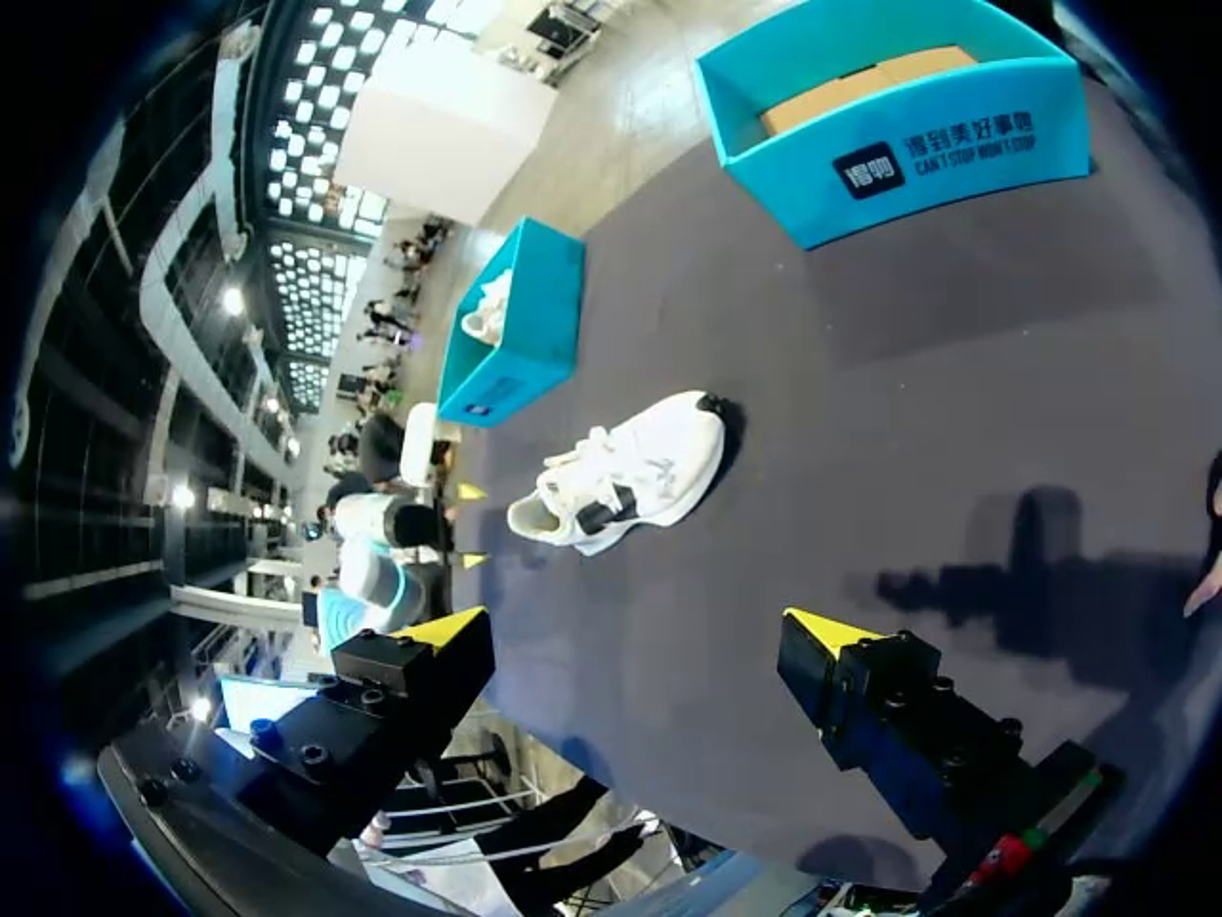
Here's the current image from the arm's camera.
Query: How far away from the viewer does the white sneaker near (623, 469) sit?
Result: Approx. 38.6 centimeters.
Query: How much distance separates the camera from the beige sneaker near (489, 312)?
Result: Approx. 74.9 centimeters.
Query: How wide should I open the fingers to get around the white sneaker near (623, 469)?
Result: Approx. 11.2 centimeters.
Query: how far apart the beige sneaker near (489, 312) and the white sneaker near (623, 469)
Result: Approx. 57.0 centimeters.
